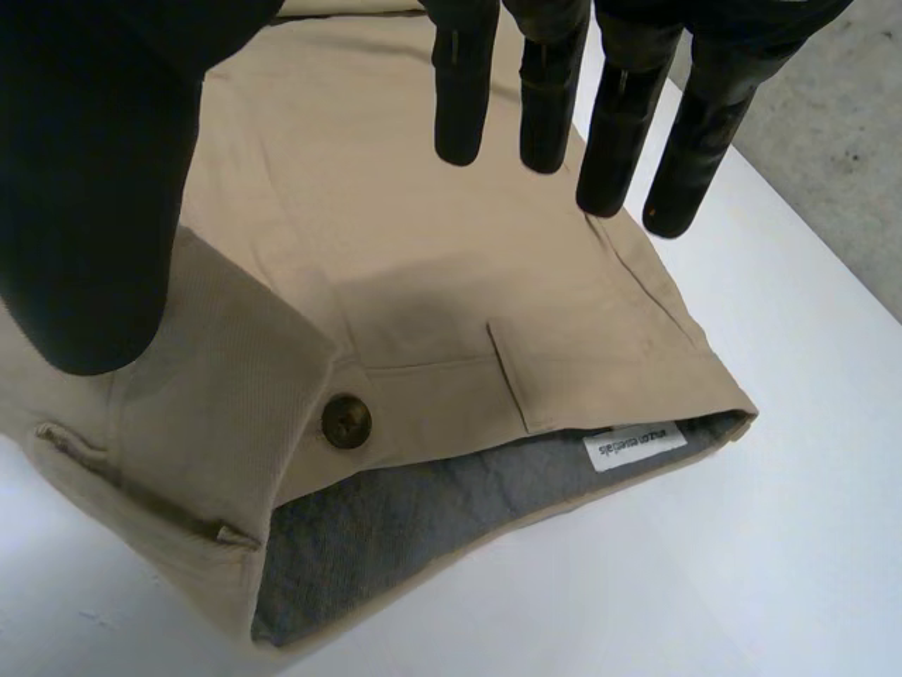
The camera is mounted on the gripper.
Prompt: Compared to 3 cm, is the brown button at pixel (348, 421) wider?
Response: no

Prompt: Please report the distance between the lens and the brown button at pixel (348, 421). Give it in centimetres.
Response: Its depth is about 19.5 cm.

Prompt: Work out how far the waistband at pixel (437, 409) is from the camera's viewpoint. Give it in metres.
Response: 0.225 m or so.

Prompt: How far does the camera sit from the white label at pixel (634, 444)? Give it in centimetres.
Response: Depth: 27.5 cm.

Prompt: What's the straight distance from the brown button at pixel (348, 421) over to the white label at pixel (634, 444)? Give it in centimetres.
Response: It comes to 15.3 cm.

